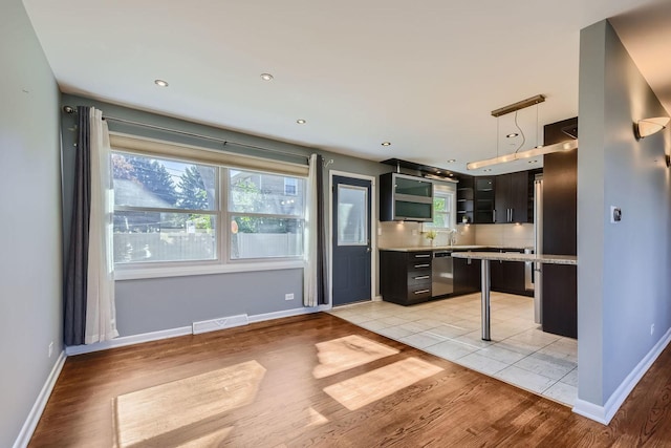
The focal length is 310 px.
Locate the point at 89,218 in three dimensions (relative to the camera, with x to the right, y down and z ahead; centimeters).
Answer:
(-235, -5, 292)

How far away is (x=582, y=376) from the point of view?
201 centimetres

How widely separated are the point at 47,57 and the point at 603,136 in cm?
393

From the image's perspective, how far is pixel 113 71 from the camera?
2520 mm

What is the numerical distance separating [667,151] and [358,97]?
335cm

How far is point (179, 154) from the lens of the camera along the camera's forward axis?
11.6 feet

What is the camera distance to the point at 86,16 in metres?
1.88

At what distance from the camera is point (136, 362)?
2.83 m

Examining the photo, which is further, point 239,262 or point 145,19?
point 239,262

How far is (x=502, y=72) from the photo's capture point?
247cm

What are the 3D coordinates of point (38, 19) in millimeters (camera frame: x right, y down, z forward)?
(-1847, -1270, 1896)

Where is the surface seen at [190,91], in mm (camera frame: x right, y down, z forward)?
(-1357, -1235, 2852)

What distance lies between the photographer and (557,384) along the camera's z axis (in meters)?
2.38

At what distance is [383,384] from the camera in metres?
2.43

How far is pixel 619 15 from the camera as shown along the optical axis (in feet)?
6.05

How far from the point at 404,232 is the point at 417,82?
357 cm

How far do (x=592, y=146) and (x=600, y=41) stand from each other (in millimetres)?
645

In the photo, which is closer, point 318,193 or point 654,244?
point 654,244

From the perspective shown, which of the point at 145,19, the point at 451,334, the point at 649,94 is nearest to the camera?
the point at 145,19

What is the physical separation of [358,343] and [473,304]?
2.71m

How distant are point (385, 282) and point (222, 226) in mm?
2928

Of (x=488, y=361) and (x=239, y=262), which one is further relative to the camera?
(x=239, y=262)

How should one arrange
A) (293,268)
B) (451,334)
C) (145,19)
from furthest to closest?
(293,268), (451,334), (145,19)
